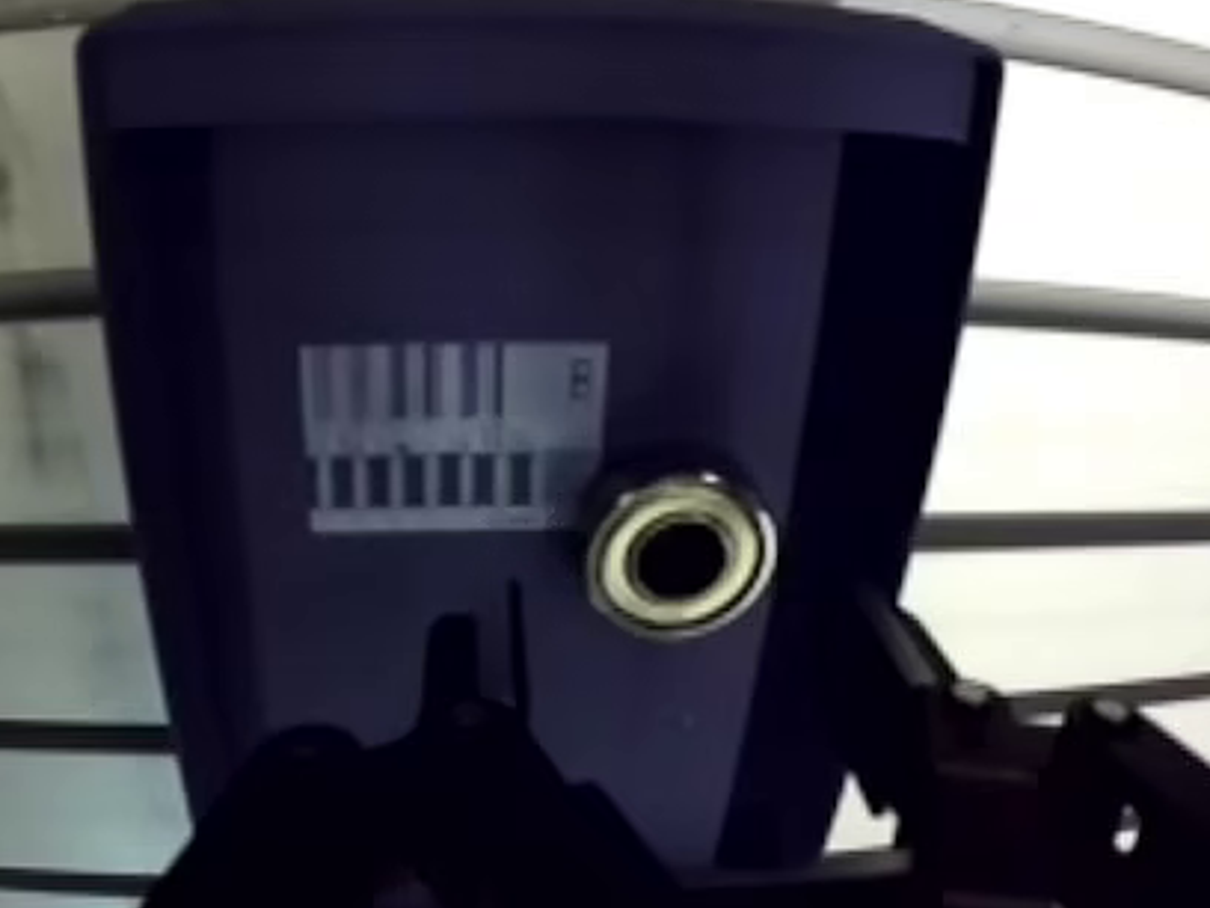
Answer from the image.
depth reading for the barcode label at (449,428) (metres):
0.190
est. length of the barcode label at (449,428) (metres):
0.050
